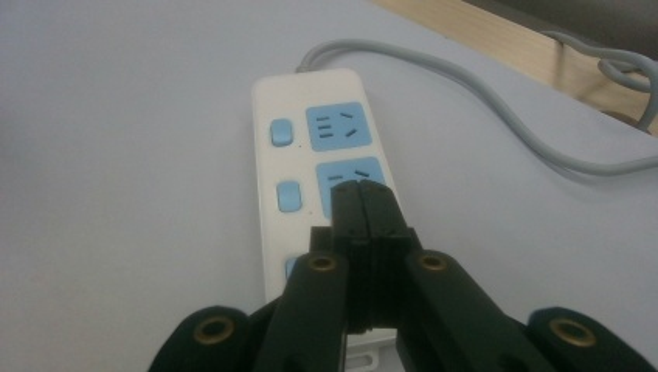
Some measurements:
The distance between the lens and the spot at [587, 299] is 17.6 cm.
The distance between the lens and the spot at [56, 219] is 19.8 cm.
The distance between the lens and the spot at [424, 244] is 19.1 cm.
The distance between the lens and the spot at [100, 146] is 22.6 cm.
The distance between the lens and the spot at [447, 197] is 20.7 cm.
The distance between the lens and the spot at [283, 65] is 27.0 cm.
